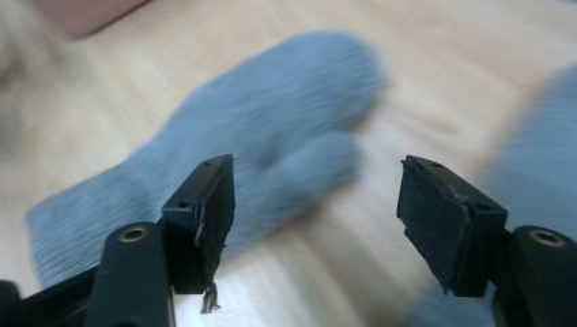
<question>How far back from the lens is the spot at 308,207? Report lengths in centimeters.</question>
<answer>17.1 cm.</answer>
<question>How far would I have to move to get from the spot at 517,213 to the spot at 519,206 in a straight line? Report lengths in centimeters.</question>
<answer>0.4 cm.</answer>
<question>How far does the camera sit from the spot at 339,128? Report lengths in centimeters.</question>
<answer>17.0 cm.</answer>
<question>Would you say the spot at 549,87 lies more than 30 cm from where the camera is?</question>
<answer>No.</answer>
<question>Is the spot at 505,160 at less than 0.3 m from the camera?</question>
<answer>Yes.</answer>
